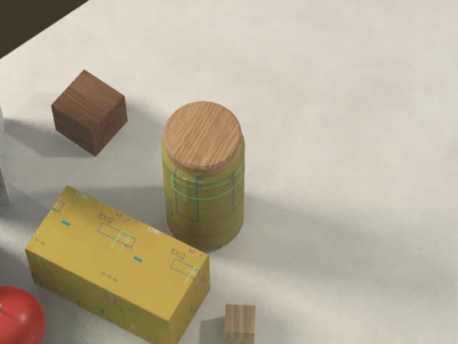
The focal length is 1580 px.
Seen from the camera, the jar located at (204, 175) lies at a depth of 4 ft.
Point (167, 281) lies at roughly 4 ft from the camera.
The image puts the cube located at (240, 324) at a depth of 4 ft.
